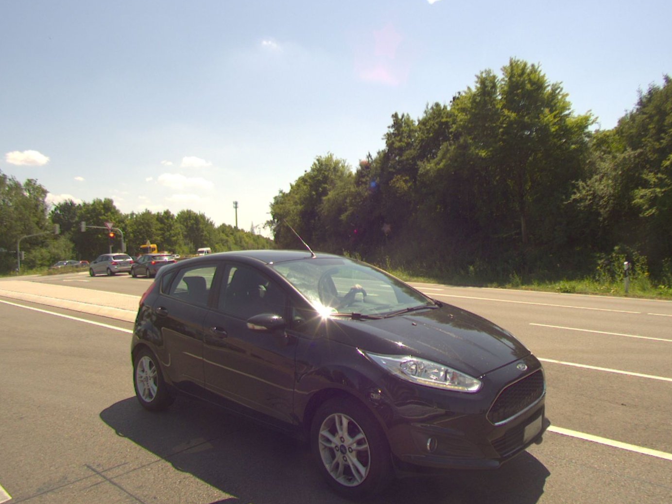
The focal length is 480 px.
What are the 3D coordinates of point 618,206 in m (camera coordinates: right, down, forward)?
(12.45, -1.96, 21.15)

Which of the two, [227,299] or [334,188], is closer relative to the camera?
[227,299]

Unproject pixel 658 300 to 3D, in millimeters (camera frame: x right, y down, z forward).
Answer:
(9852, 1420, 14672)

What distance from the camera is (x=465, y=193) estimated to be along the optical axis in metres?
28.9

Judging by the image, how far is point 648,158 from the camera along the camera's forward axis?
20.0 m

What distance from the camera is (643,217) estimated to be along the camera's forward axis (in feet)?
64.0

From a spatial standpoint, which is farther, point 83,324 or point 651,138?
point 651,138

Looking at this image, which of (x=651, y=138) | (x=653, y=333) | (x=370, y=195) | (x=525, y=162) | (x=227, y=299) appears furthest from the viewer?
(x=370, y=195)

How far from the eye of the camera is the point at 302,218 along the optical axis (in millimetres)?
49428

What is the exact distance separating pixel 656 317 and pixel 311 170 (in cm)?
3988

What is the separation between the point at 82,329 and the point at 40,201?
273 ft

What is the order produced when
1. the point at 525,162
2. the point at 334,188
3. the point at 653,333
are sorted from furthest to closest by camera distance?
1. the point at 334,188
2. the point at 525,162
3. the point at 653,333

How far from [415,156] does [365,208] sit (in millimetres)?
6165

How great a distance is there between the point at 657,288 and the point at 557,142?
365 inches

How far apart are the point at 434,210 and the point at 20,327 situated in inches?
918

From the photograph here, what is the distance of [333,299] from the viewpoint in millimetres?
4530

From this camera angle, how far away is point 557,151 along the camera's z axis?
23.9 meters

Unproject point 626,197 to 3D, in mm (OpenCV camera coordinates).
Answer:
(12714, -2334, 21009)

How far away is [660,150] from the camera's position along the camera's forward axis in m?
19.3

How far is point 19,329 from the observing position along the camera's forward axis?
1014 centimetres

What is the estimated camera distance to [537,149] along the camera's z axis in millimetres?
22927

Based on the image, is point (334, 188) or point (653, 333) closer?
point (653, 333)

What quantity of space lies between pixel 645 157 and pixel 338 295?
22.6 m
